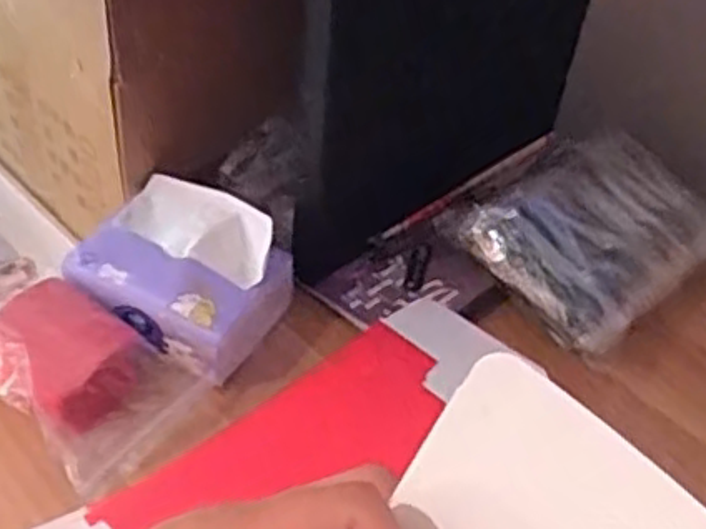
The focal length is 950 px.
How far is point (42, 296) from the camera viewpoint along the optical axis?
2.097 feet

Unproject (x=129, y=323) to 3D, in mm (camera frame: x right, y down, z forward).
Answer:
(-153, 40, 641)

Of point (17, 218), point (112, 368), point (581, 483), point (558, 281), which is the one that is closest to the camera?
point (581, 483)

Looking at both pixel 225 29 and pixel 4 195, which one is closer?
pixel 225 29

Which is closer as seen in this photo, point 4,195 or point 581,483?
point 581,483

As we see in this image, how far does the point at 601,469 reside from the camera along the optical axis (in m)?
0.218

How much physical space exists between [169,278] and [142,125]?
0.125 metres

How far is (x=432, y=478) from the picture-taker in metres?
0.239

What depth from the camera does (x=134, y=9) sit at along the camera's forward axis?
0.606 metres

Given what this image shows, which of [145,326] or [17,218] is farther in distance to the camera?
[17,218]

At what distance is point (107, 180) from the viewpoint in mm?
731

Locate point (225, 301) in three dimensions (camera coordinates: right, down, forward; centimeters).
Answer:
(-8.4, 2.5, 62.5)

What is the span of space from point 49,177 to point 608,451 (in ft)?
2.207

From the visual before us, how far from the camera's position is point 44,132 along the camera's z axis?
74.3 cm

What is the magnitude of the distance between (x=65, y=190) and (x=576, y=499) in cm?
65.2

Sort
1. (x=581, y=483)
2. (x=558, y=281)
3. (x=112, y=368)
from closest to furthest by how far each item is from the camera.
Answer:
(x=581, y=483), (x=112, y=368), (x=558, y=281)

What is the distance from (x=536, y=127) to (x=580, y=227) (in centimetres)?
14.0

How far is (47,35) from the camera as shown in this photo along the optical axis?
2.218 feet

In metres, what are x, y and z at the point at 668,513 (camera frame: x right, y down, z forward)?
(0.069, 0.055, 0.210)

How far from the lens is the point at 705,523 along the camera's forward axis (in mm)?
206

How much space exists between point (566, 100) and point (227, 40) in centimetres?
33.7

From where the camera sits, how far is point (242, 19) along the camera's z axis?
62.3 centimetres

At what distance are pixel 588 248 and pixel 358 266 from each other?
17.3 cm
